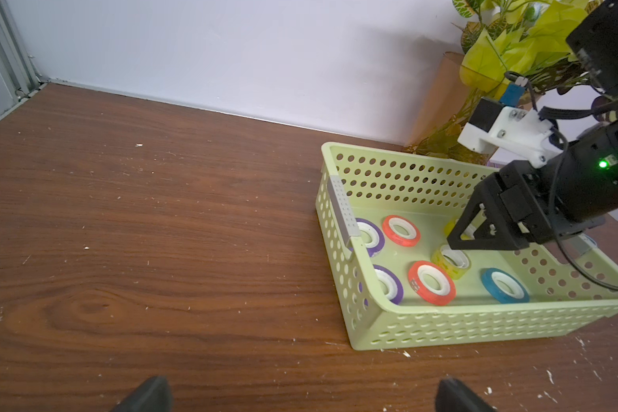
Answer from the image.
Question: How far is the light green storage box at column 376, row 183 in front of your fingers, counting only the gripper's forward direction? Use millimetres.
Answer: About 294 mm, forward only.

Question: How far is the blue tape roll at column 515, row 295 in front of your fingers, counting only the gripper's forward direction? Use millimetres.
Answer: About 197 mm, forward only.

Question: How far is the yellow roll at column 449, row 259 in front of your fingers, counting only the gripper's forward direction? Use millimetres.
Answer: About 226 mm, forward only.

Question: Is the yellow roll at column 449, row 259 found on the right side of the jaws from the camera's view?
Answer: yes

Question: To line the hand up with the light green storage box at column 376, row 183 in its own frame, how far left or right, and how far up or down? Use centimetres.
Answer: It's 10.0 cm right and 2.8 cm down in the gripper's frame.

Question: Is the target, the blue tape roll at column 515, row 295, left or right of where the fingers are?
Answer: Going by the photo, right.

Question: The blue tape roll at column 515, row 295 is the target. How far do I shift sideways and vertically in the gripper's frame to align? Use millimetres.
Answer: To center the blue tape roll at column 515, row 295 on the tool axis, the gripper moves 263 mm right and 131 mm down.

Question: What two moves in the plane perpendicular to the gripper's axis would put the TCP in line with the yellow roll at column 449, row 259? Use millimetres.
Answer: To line the gripper up with the yellow roll at column 449, row 259 in its own frame, it should move 188 mm right and 100 mm down.

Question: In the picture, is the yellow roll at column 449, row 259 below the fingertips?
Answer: No.

